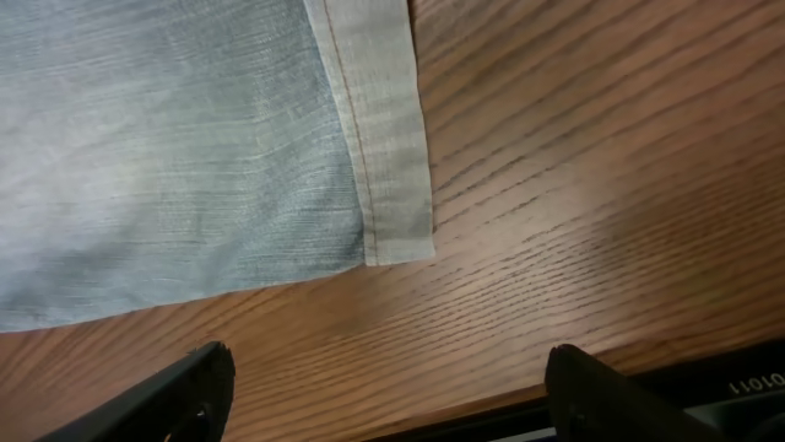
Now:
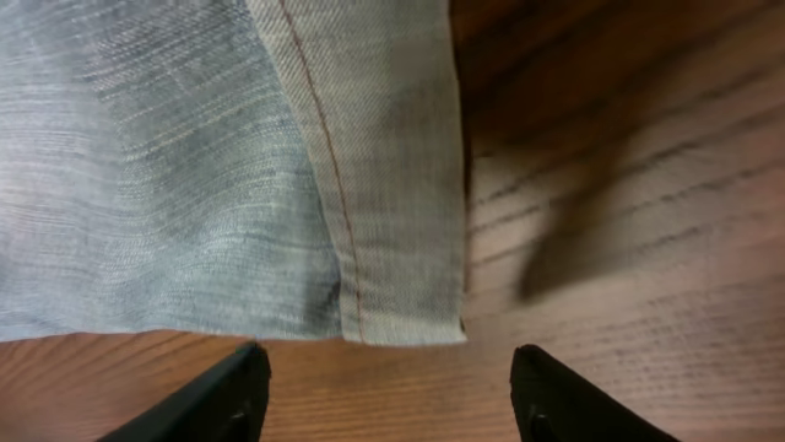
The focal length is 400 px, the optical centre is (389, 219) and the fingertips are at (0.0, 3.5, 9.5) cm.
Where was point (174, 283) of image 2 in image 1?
[245, 251]
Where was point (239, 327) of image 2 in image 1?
[291, 275]
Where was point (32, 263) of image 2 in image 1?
[151, 241]
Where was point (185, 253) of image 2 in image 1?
[260, 225]
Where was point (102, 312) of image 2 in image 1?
[193, 276]
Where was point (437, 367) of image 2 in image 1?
[414, 303]
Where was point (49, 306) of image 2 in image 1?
[147, 279]
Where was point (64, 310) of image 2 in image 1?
[158, 281]
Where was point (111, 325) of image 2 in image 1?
[190, 292]
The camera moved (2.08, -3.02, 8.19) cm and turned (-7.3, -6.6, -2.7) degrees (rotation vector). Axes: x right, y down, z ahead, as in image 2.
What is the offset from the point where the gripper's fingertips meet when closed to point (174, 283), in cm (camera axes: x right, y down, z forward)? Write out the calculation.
In image 1: (245, 251)
Lens distortion: small
With the camera's turn undone = (245, 251) rotated by (7.3, 6.6, 2.7) degrees = (295, 194)
Shift in x = 295 - 174 = 121 px
Pixels from centre = 295 - 389 = -94 px
Depth = (focal length * move right - pixels from centre * move ahead) / shift = (400 * 2.08 - (-94) * 8.19) / 121 = (832 - (-769.86)) / 121 = 1601.86 / 121 = 13.2 cm
Right of the camera = (x - centre x) * depth / focal length = (174 - 389) * 13.2 / 400 = -7.1 cm
Down from the camera = (y - centre y) * depth / focal length = (283 - 219) * 13.2 / 400 = 2.1 cm
Offset = (right, down, depth) - fingertips = (-7.1, 2.1, 13.2) - (0.0, 3.5, 9.5) = (-7.1, -1.4, 3.7) cm
Between the fingers? no
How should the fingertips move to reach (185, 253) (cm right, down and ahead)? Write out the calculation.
In image 1: (260, 225)
Lens distortion: small
With the camera's turn undone = (260, 225) rotated by (7.3, 6.6, 2.7) degrees = (310, 169)
Shift in x = 310 - 185 = 125 px
Pixels from centre = 310 - 389 = -79 px
Depth = (focal length * move right - pixels from centre * move ahead) / shift = (400 * 2.08 - (-79) * 8.19) / 125 = (832 - (-647.01)) / 125 = 1479.01 / 125 = 11.8 cm
Right of the camera = (x - centre x) * depth / focal length = (185 - 389) * 11.8 / 400 = -6.0 cm
Down from the camera = (y - centre y) * depth / focal length = (253 - 219) * 11.8 / 400 = 1.0 cm
Offset = (right, down, depth) - fingertips = (-6.0, 1.0, 11.8) - (0.0, 3.5, 9.5) = (-6.0, -2.5, 2.3) cm
Between the fingers? no
